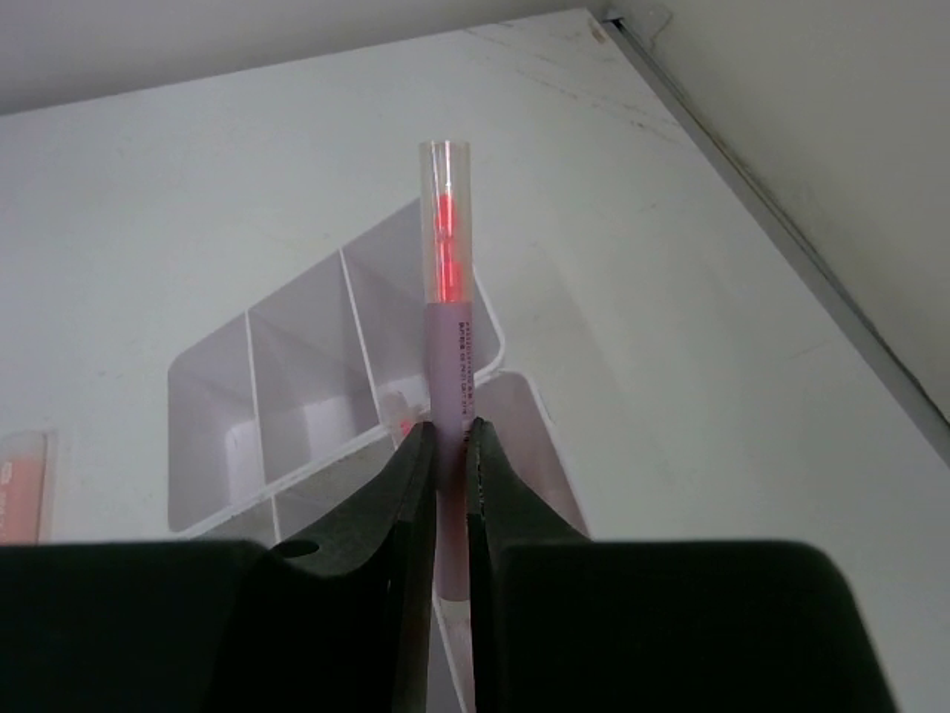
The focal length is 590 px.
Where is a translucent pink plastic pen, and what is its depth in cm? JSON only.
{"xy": [447, 199], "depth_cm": 13.8}
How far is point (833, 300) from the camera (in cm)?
38.0
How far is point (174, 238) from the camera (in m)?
0.429
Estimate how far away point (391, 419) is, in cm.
20.6
